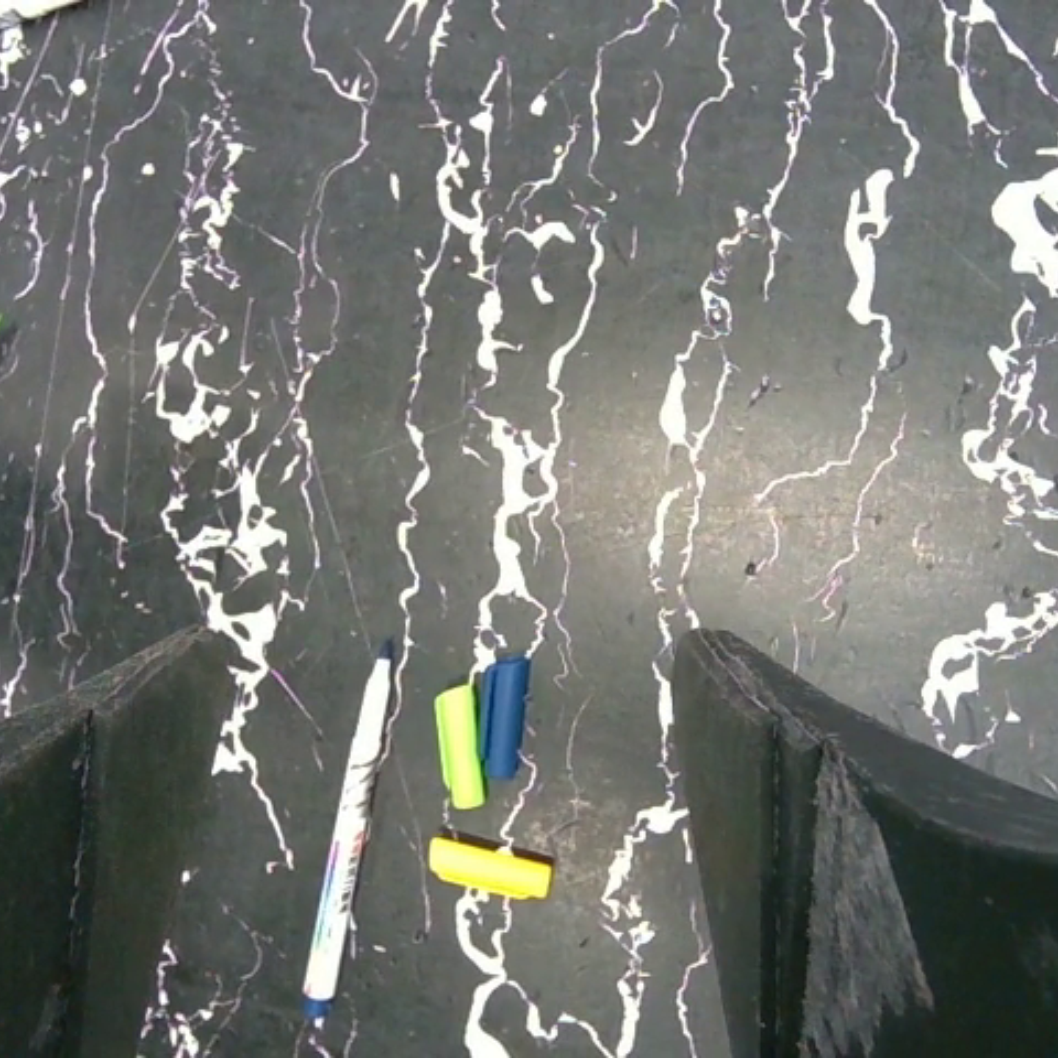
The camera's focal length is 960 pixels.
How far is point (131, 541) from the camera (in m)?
0.367
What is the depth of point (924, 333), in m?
0.314
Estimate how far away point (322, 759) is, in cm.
34.8
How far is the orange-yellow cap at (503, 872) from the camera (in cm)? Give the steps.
Physical size ~ 4.2 cm
Endpoints: (429, 854), (548, 884)
Apparent size = sqrt((548 - 429)**2 + (884 - 854)**2) = 123 px
Depth = focal length * physical size / apparent size = 960 * 4.2 / 123 = 32.8 cm
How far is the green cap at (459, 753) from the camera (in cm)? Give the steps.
Physical size ~ 4.2 cm
Endpoints: (452, 687), (466, 810)
Apparent size = sqrt((466 - 452)**2 + (810 - 687)**2) = 124 px
Depth = focal length * physical size / apparent size = 960 * 4.2 / 124 = 32.5 cm
